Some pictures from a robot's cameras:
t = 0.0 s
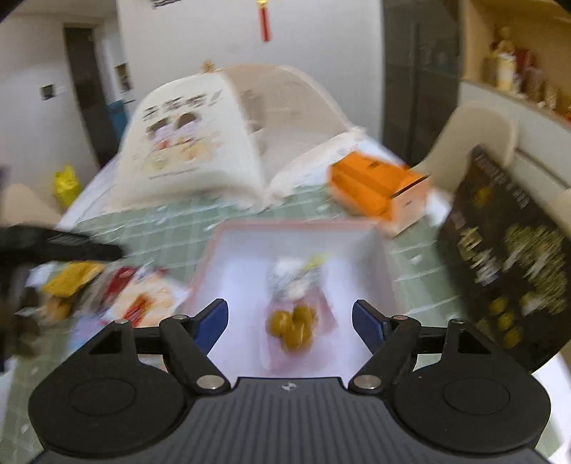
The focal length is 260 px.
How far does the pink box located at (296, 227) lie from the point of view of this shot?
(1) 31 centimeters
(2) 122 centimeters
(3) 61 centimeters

(1)

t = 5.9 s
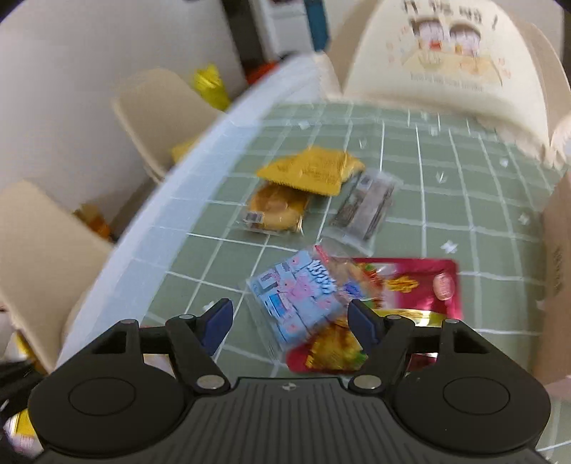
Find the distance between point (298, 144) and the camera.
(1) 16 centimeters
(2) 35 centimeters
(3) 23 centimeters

(2)

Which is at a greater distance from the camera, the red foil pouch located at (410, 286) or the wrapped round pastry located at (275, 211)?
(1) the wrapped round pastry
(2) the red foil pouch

(1)

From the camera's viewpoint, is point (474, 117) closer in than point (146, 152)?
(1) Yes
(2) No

(1)

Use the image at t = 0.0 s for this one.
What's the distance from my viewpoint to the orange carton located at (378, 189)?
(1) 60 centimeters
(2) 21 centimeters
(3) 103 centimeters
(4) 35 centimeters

(4)

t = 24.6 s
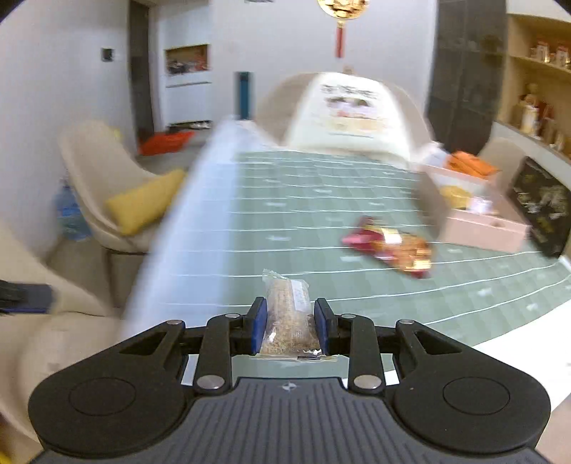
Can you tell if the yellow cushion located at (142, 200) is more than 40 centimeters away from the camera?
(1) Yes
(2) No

(1)

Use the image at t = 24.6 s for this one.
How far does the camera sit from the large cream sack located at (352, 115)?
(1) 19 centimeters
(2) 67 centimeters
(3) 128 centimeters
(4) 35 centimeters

(2)

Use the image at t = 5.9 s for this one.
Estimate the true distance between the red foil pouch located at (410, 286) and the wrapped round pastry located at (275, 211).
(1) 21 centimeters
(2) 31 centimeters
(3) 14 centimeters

(3)

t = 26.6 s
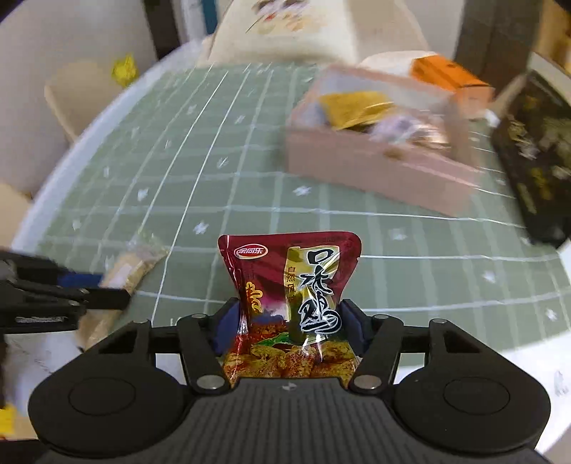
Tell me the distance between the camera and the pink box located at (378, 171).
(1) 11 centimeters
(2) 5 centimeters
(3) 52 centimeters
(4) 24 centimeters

(4)

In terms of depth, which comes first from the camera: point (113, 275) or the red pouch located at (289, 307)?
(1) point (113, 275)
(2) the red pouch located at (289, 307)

(2)

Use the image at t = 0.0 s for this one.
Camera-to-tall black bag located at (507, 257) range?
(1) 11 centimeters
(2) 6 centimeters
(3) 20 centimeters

(3)

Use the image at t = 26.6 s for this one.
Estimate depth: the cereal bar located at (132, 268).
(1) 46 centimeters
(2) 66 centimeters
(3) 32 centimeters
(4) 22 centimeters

(4)

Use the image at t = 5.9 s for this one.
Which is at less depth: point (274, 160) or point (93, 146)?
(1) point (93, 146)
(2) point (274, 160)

(2)

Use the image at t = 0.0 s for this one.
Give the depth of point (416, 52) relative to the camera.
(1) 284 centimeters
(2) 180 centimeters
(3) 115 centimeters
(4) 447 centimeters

(3)

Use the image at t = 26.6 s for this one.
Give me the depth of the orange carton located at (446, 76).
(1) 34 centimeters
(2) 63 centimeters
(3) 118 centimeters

(1)

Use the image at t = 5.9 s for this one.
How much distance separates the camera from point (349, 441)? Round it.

4 centimeters.

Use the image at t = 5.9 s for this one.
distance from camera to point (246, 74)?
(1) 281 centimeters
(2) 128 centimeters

(1)

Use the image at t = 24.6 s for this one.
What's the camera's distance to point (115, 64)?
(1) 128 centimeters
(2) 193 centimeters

(2)

